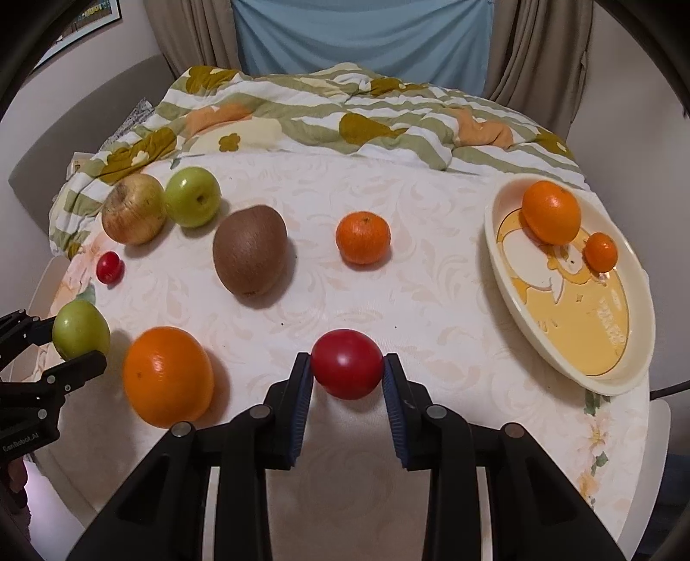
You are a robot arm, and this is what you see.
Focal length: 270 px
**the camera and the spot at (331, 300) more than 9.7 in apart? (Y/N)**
N

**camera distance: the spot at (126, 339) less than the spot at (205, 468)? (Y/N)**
N

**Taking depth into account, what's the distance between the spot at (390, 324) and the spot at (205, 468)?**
5.0 in

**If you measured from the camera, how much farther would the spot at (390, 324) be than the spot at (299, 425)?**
3.1 in more distance.

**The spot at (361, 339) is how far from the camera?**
Roughly 4.6 in from the viewpoint.

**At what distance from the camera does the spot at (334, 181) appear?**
Roughly 8.9 in.

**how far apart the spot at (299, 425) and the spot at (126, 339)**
7.2 in

